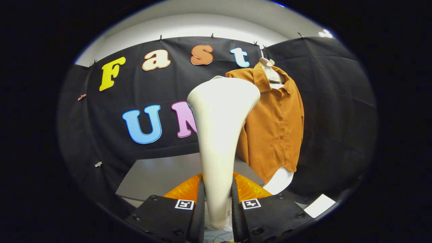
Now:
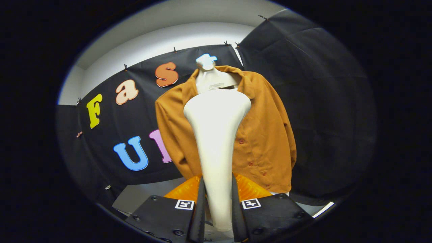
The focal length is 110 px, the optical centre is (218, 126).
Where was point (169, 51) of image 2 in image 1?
[206, 35]
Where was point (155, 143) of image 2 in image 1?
[176, 116]
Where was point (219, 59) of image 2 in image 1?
[248, 55]
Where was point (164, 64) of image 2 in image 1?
[202, 45]
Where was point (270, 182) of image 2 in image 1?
[287, 158]
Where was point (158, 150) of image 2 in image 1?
[177, 122]
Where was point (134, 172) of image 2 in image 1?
[139, 146]
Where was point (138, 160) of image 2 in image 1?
[149, 132]
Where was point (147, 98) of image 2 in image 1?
[178, 70]
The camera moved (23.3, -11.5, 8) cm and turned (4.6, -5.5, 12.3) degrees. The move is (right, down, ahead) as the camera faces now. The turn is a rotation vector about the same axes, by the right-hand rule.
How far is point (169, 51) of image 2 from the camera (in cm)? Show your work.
In image 1: (206, 35)
Lens distortion: too large to triangulate
Estimated depth ≈ 77.4 cm
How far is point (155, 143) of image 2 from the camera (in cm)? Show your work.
In image 1: (176, 116)
Lens distortion: too large to triangulate
Estimated depth ≈ 75.9 cm
